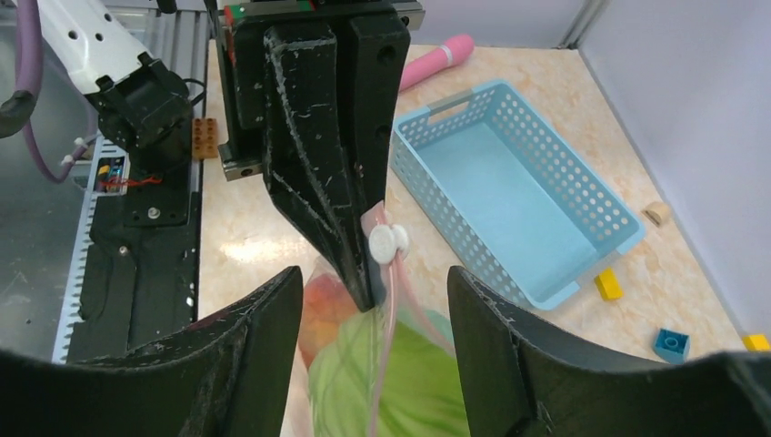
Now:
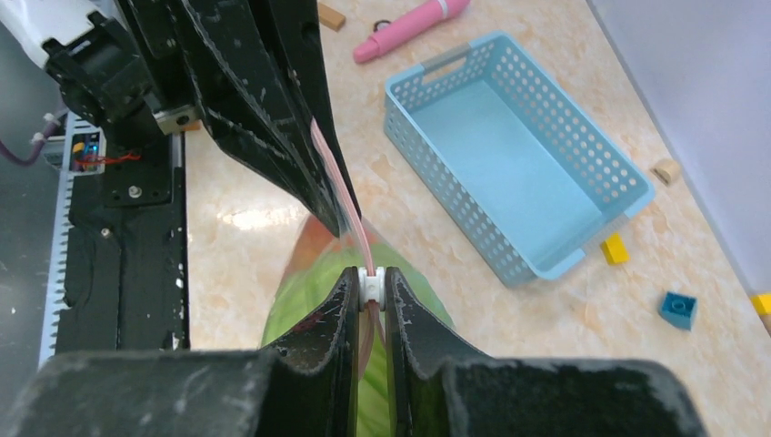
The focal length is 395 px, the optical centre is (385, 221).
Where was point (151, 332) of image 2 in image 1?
[159, 347]
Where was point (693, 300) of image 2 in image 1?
[685, 338]
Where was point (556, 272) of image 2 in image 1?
[552, 303]
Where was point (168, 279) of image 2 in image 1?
[179, 297]
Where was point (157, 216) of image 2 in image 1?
[173, 236]
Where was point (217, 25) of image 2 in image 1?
moved
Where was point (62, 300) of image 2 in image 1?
[77, 314]
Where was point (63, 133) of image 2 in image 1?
[89, 157]
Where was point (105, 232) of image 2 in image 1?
[122, 250]
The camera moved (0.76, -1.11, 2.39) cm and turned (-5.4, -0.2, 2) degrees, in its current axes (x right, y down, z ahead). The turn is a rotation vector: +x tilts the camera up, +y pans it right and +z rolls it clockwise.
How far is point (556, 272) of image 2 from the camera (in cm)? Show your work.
Match in image 1: (552, 303)
Lens distortion: small
Without the rotation = (552, 303) rotated by (5.4, 0.2, -2) degrees = (553, 259)
Disparity in y = 259 - 272 = -13 px
Pixels from centre = 259 - 221 = 38 px
Depth = (focal length × move down - pixels from centre × move ahead) / disparity = (395 × (-1.11) - 38 × 2.39) / (-13) = (-438.45 - 90.82) / (-13) = -529.27 / (-13) = 40.7 cm
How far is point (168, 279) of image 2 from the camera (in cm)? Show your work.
Match in image 1: (179, 297)
Lens distortion: small
Without the rotation = (179, 297) rotated by (5.4, 0.2, -2) degrees = (186, 266)
Disparity in x = 186 - 168 = 18 px
Pixels from centre = 186 - 385 = -199 px
Depth = (focal length × move right - pixels from centre × move ahead) / disparity = (395 × 0.76 - (-199) × 2.39) / 18 = (300.2 - (-475.61)) / 18 = 775.81 / 18 = 43.1 cm
